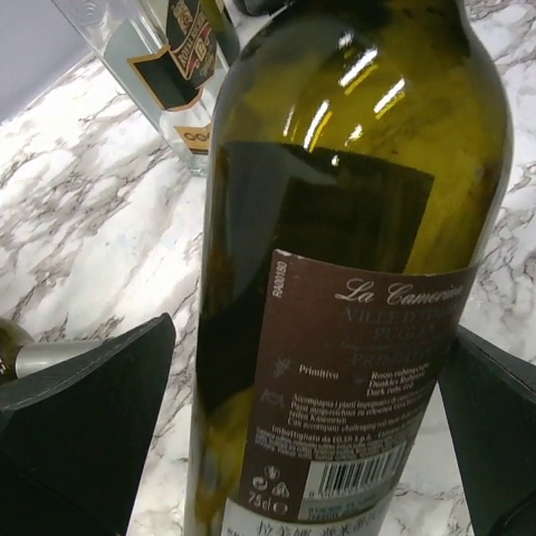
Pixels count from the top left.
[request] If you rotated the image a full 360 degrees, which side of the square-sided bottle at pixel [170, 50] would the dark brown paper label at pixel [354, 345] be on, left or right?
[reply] Right
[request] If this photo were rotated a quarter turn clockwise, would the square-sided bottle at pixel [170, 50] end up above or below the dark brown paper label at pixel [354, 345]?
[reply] Above
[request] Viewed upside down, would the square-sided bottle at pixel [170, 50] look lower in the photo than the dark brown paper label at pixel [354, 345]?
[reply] Yes
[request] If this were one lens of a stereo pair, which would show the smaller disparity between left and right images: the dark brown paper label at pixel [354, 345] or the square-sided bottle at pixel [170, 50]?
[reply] The square-sided bottle
